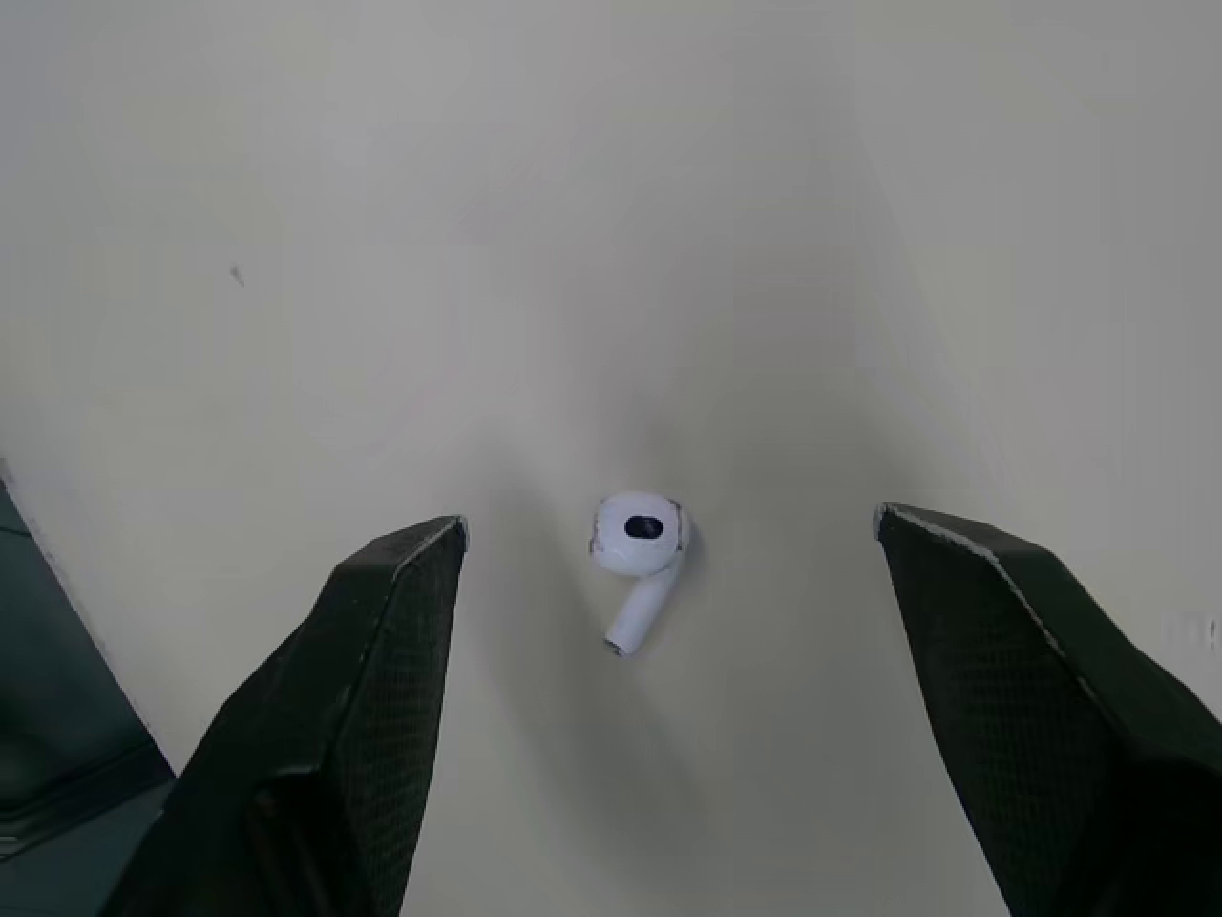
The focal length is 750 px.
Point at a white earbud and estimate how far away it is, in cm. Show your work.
Pixel: (642, 530)
Edges: (612, 649), (651, 493)
Span in the image = sqrt((651 - 612)^2 + (649 - 493)^2) = 161 px
Actual span: about 2.8 cm
Distance from the camera = focal length * actual span / span in the image = 750 * 2.8 / 161 = 13.0 cm
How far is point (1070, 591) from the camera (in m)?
0.070
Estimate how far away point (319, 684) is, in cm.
6.3
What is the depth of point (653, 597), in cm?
13.1
